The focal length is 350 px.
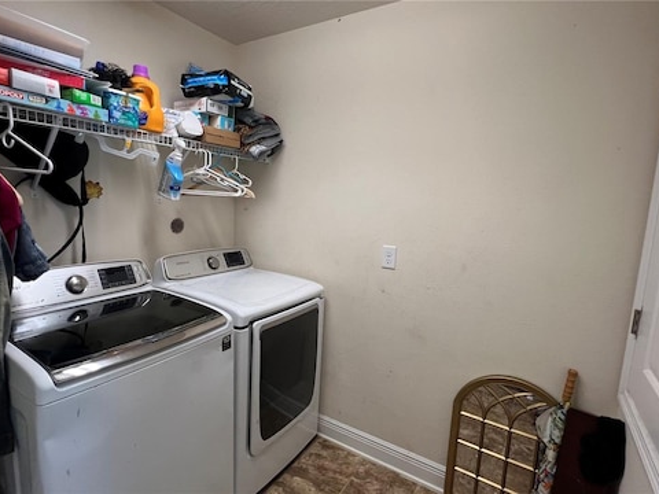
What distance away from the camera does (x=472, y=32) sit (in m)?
1.50

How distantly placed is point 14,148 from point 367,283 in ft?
5.21

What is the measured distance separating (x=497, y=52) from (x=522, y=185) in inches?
21.7

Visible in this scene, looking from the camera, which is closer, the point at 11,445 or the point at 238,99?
the point at 11,445

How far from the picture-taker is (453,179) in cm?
159

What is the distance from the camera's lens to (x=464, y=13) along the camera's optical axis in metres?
1.51

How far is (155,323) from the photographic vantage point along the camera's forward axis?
49.5 inches

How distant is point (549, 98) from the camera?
54.5 inches

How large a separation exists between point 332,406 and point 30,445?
4.79 feet

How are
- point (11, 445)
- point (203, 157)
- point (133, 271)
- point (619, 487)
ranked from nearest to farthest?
point (11, 445) → point (619, 487) → point (133, 271) → point (203, 157)

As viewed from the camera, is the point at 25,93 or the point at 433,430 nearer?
the point at 25,93

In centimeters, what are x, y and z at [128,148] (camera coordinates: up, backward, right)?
(44, -154, -90)

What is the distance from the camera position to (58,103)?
1.06m

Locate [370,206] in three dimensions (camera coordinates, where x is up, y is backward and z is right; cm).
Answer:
(21, -180, 20)

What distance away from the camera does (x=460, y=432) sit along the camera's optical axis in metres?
1.65

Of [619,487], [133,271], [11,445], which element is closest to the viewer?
[11,445]

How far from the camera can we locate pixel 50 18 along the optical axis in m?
1.33

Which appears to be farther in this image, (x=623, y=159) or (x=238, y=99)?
(x=238, y=99)

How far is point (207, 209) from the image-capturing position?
210 cm

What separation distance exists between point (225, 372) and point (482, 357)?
1.12 meters

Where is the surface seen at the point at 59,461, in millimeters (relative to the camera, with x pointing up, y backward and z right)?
(-568, -909, -715)

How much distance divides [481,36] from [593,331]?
1.26m

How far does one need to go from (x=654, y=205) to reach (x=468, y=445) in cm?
120
